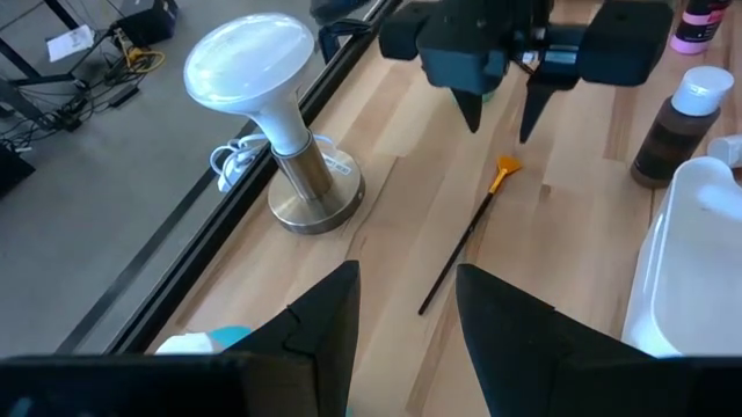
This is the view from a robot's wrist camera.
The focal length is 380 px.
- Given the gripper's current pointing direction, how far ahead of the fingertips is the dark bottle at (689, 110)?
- 16.8 cm
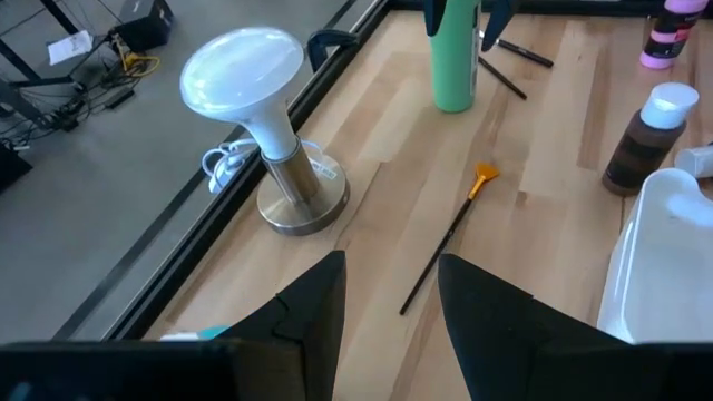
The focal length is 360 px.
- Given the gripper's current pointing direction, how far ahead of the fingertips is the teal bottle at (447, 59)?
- 30.7 cm
